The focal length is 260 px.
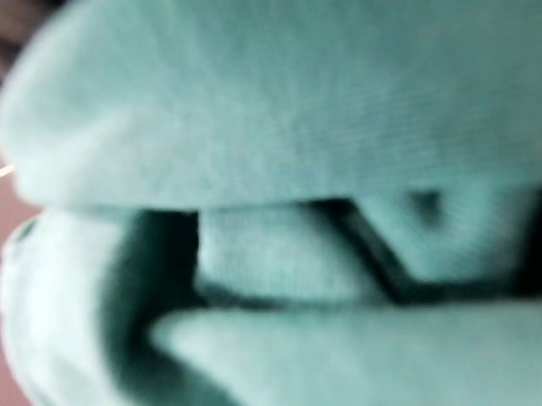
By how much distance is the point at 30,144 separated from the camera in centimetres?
6.3

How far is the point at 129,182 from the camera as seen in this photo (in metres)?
0.055

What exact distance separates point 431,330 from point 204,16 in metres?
0.066

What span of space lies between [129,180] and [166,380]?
0.153 feet

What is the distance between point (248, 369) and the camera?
0.157ft

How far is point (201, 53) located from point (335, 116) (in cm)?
2.6

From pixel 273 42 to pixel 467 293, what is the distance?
2.24 inches

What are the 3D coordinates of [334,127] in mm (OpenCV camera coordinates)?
(12, -15, 44)

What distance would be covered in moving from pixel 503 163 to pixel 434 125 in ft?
0.038

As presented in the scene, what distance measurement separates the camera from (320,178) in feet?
0.152

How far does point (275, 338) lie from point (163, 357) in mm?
31

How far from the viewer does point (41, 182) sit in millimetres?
62

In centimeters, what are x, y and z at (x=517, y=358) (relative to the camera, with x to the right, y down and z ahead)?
(3.9, 2.3, 3.9)

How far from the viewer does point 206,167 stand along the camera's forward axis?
0.051 m

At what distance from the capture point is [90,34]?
49 millimetres

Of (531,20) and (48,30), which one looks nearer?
(531,20)

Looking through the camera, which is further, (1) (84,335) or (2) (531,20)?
(1) (84,335)

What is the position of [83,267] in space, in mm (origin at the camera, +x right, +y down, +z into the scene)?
(-41, 12, 58)

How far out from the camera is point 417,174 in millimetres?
43

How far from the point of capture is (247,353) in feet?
0.160
